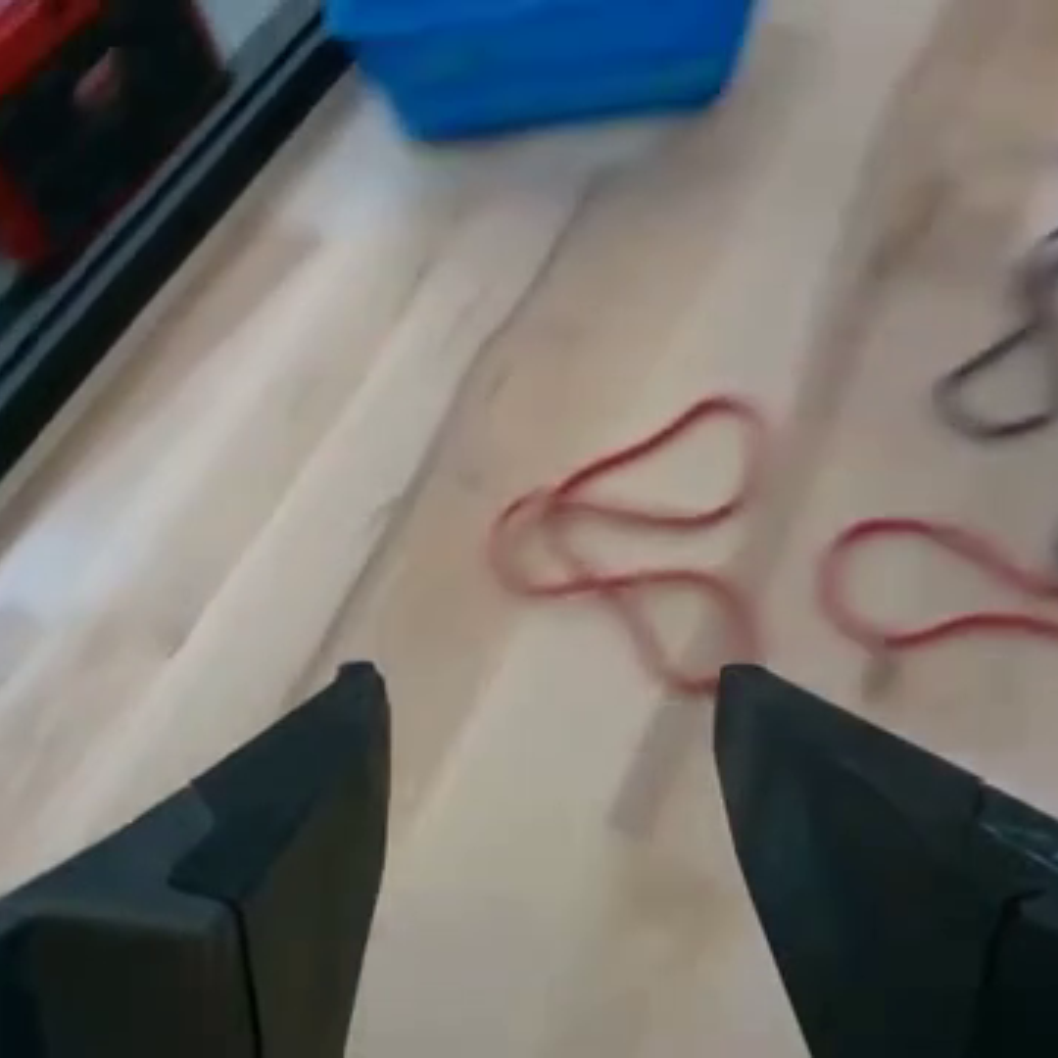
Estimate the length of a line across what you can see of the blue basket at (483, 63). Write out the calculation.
Actual size ≈ 13.3 cm
Edge pixels: (362, 69), (733, 69)
Apparent size = 733 - 362 = 371 px
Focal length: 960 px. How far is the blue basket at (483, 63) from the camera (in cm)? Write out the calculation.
Depth = focal length × actual size / apparent size = 960 × 13.3 / 371 = 34.4 cm
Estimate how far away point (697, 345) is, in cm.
30.5
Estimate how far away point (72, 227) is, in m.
1.522
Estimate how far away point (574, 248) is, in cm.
33.3
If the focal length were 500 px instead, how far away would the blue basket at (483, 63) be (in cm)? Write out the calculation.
Depth = focal length × actual size / apparent size = 500 × 13.3 / 371 = 17.9 cm
